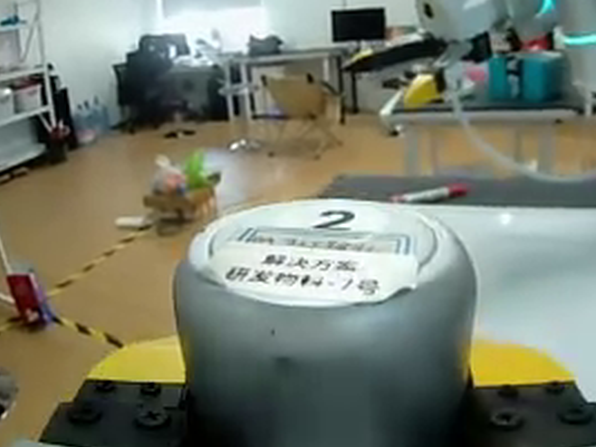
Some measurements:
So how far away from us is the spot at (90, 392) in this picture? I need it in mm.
82

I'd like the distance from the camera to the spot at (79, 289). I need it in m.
2.120

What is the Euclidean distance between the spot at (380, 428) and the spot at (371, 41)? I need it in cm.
512.2

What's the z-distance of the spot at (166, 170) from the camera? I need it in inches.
105.9

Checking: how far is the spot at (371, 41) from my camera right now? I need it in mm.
4736

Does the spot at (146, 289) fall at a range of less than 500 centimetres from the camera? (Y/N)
Y

